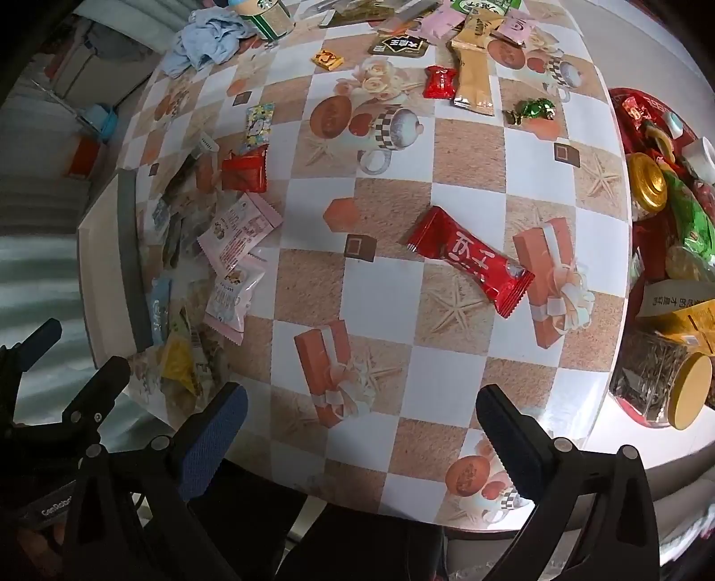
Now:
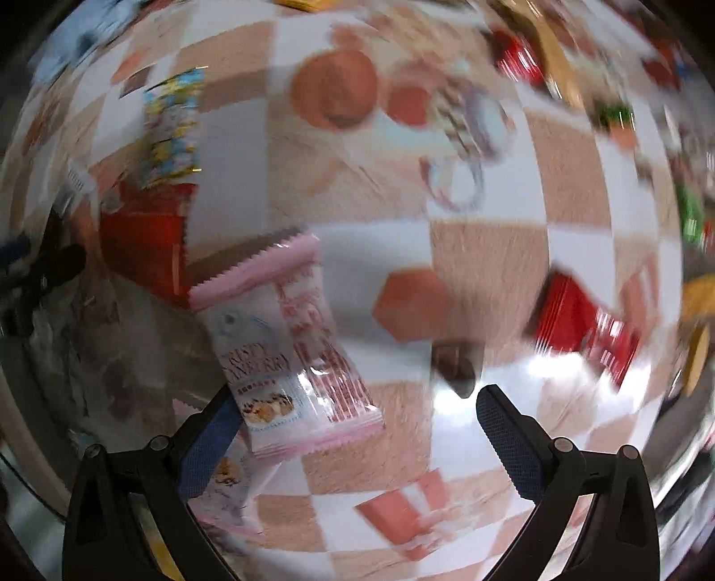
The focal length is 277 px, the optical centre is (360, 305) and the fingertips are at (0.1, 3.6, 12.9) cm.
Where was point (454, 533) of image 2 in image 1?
[354, 402]
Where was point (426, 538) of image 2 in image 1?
[333, 397]
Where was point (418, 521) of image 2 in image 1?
[329, 371]
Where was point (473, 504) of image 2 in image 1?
[369, 374]
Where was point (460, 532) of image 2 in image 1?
[358, 403]
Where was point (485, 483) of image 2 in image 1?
[378, 353]
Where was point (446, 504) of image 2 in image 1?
[348, 361]
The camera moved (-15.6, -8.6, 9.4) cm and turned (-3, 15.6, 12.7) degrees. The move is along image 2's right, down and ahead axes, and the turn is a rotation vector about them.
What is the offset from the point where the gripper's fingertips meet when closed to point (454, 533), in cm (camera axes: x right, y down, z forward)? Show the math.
Same point in image 1: (354, 402)
Lens distortion: too large to triangulate
Depth ≈ 11.5 cm
Right of the camera ≈ 5.6 cm
Down from the camera ≈ 13.5 cm
Offset = (right, down, depth) - fingertips = (5.6, 13.5, 11.5) - (0.1, 3.6, 12.9) = (5.5, 9.9, -1.4) cm
Is that point where the fingertips would close? no
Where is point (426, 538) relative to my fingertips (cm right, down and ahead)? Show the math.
Same point in image 1: (333, 397)
Lens distortion: too large to triangulate
Depth ≈ 11.4 cm
Right of the camera ≈ 3.8 cm
Down from the camera ≈ 13.5 cm
Offset = (right, down, depth) - fingertips = (3.8, 13.5, 11.4) - (0.1, 3.6, 12.9) = (3.7, 9.9, -1.5) cm
Is that point where the fingertips would close? no
